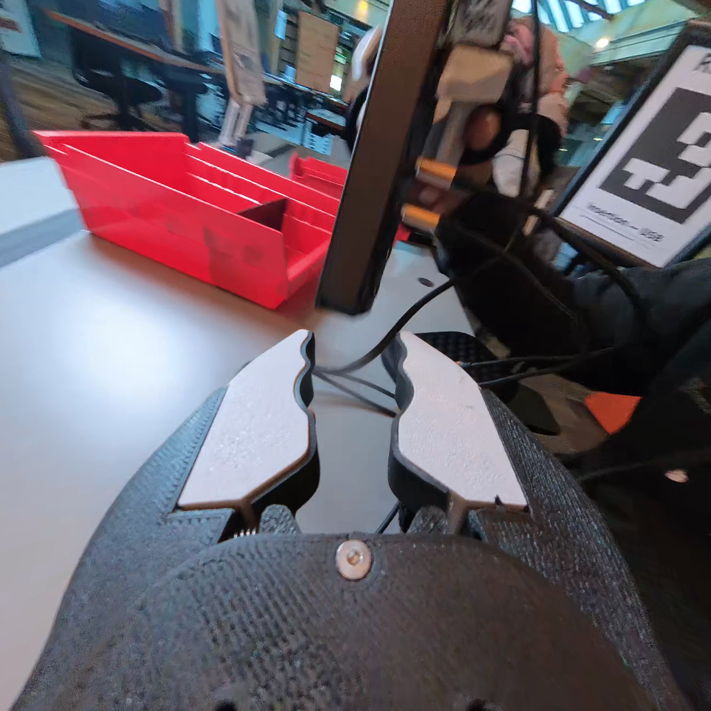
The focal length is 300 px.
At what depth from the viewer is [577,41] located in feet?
14.493

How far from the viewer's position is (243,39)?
82.5 centimetres

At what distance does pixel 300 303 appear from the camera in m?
0.411

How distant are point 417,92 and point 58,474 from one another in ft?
0.934

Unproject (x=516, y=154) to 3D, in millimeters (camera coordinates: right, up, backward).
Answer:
(358, 447, -665)

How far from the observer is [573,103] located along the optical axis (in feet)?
15.042

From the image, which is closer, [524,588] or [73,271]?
[524,588]

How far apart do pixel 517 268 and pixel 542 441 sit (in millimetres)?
292

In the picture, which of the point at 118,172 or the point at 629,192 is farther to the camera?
the point at 629,192

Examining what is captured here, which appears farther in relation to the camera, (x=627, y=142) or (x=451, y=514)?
(x=627, y=142)

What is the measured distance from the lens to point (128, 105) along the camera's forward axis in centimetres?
259.0

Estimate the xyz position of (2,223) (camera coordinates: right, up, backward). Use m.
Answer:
(-0.411, 0.153, -0.347)

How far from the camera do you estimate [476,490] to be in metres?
0.065

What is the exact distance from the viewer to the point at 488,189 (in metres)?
0.183

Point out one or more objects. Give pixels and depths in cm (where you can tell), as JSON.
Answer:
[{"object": "thin black cable", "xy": [388, 338]}, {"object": "framed black-and-white marker board", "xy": [654, 154], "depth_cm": 50.4}, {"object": "red bin", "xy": [184, 215], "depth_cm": 31.9}, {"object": "pale bench", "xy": [96, 346], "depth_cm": 26.4}]

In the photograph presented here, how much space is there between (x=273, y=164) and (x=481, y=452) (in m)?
1.213

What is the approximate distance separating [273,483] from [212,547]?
15mm

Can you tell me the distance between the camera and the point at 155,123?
3.371 metres
